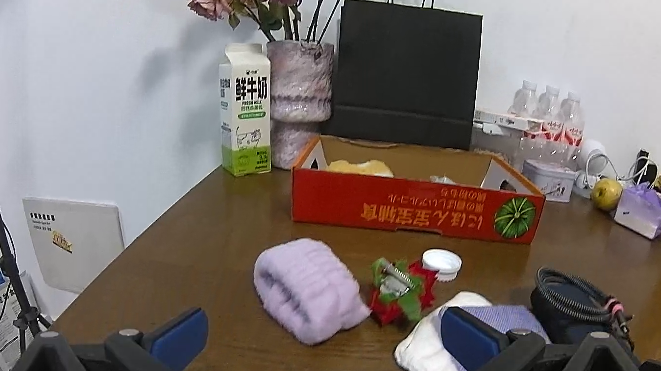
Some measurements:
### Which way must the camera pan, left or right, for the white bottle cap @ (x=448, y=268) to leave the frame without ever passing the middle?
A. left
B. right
A

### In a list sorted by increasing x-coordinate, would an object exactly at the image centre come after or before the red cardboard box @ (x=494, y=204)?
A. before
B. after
A

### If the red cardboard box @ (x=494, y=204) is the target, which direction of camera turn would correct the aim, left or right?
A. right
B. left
A

